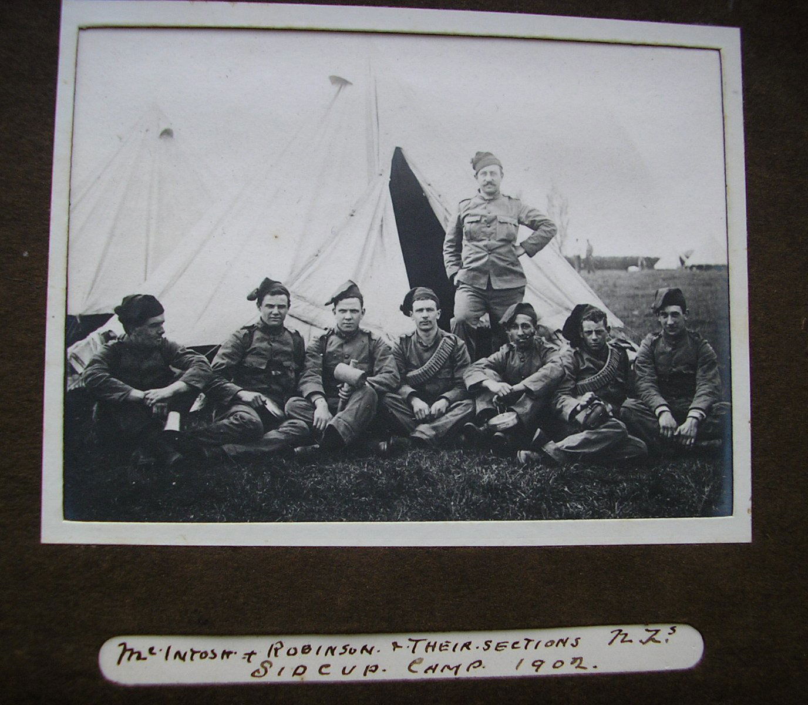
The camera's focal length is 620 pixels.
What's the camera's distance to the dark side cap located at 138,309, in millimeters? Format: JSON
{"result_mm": 3521}
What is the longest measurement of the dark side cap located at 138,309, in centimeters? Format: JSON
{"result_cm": 26.8}
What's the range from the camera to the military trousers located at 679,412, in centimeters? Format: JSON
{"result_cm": 363.9}
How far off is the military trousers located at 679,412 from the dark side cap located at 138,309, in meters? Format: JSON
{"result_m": 3.196}
